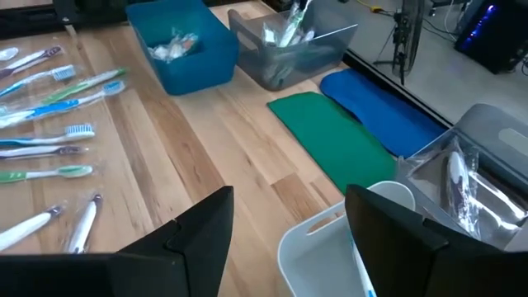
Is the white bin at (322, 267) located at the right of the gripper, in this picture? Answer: Yep
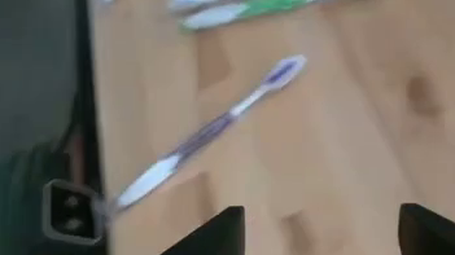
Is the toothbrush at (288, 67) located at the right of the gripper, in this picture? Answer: Nope
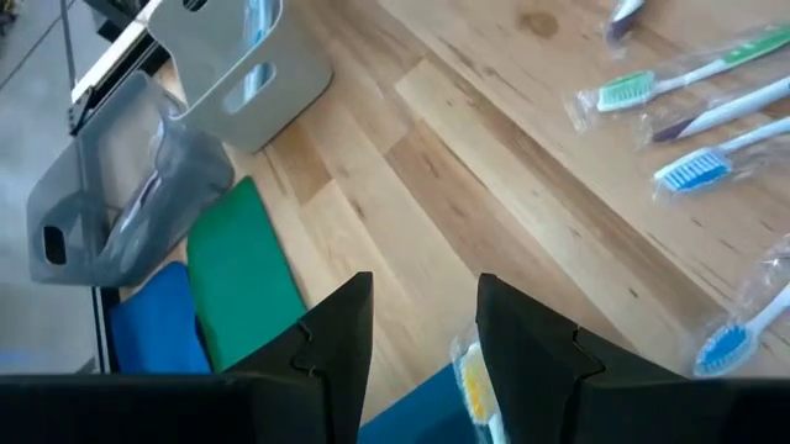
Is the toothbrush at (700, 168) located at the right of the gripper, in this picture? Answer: Yep
